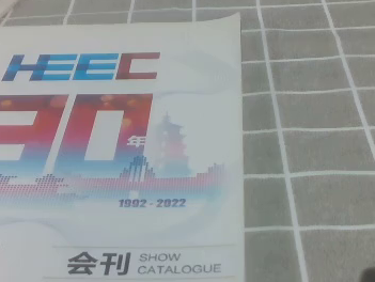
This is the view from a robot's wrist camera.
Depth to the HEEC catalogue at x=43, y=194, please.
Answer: 325 mm
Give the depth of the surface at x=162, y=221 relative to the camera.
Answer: 304 mm
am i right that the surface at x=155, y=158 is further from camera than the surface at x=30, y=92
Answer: no
